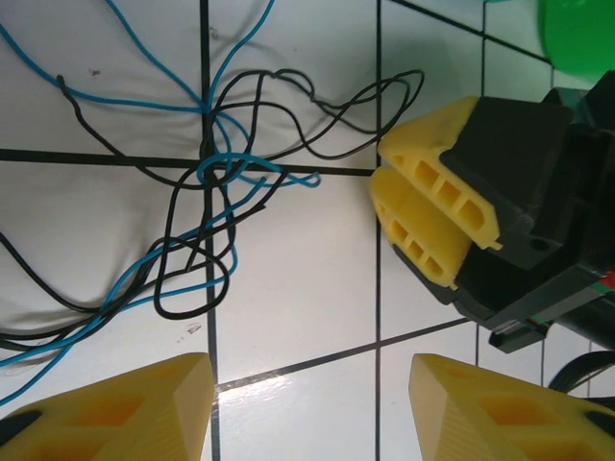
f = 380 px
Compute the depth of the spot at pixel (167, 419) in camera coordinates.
approximately 68 mm
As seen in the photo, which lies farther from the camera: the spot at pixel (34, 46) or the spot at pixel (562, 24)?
the spot at pixel (562, 24)
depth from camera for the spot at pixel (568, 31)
approximately 282 mm
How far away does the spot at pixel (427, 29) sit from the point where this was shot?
approximately 232 mm
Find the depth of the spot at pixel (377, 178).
approximately 195 mm
